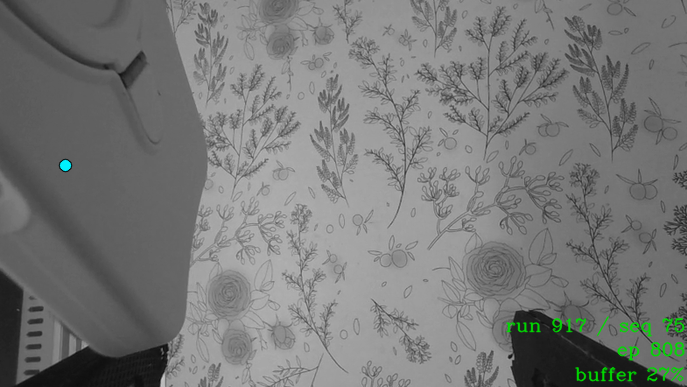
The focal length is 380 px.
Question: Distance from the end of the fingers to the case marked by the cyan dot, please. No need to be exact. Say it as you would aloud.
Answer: three inches

